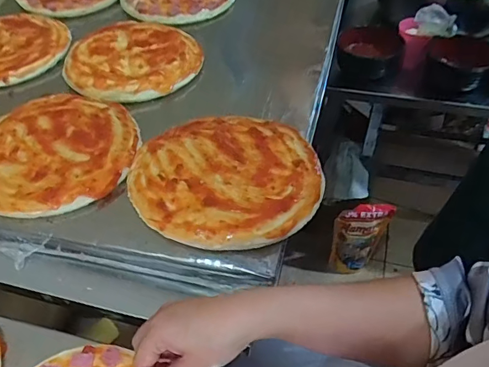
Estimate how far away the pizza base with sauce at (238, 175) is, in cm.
47.3
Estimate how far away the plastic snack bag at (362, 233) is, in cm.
124.1
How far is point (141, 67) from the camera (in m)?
0.629
